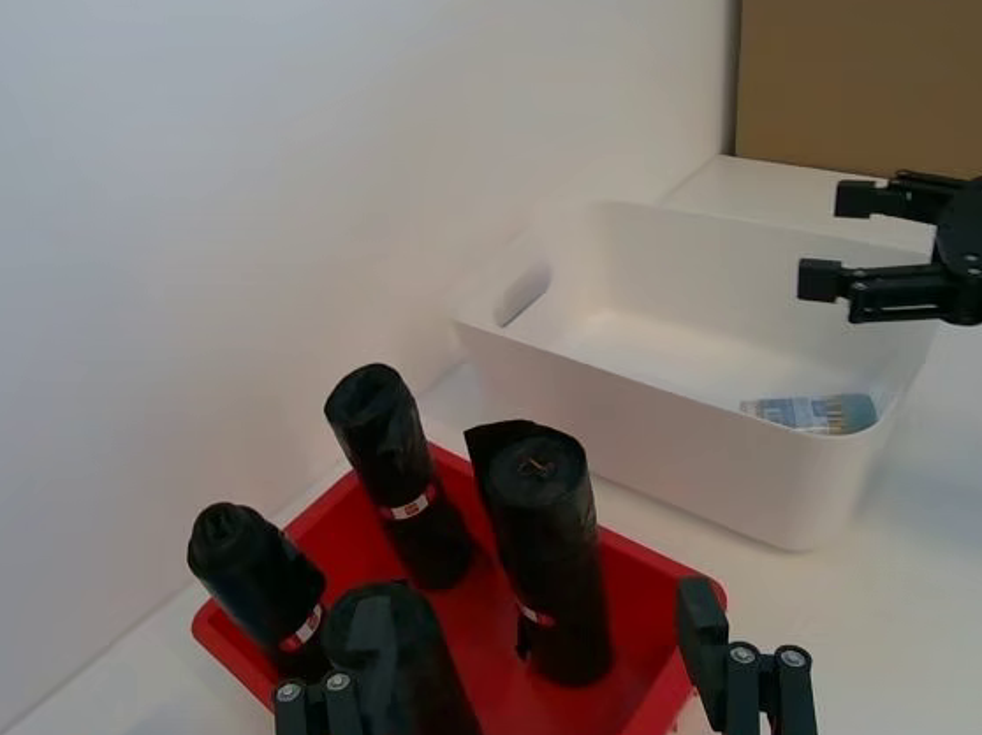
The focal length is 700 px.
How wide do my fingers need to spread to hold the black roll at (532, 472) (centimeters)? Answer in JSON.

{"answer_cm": 4.5}

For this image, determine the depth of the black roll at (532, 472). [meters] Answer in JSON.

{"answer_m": 0.300}

